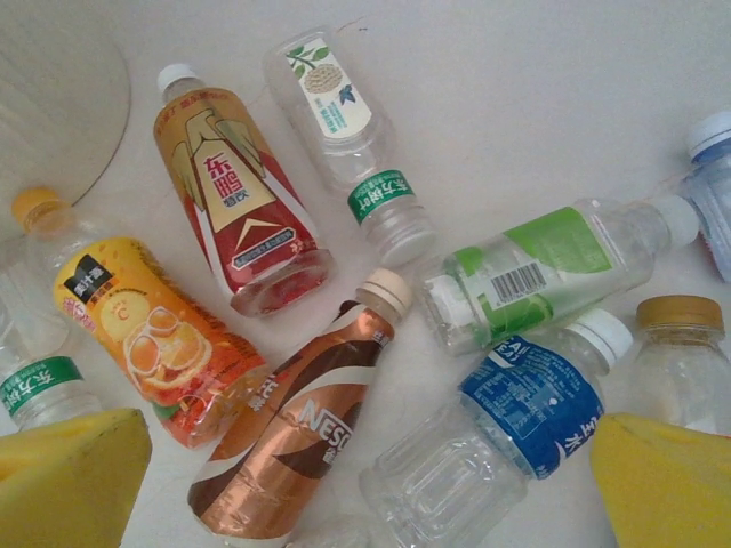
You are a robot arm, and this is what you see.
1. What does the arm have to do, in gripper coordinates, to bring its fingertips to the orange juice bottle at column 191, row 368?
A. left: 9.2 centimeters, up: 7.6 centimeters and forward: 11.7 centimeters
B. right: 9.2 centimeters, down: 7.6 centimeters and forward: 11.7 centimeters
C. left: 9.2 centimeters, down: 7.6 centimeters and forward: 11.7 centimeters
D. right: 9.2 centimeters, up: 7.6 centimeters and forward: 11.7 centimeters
C. left: 9.2 centimeters, down: 7.6 centimeters and forward: 11.7 centimeters
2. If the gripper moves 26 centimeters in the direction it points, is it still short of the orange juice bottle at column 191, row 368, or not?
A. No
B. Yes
A. No
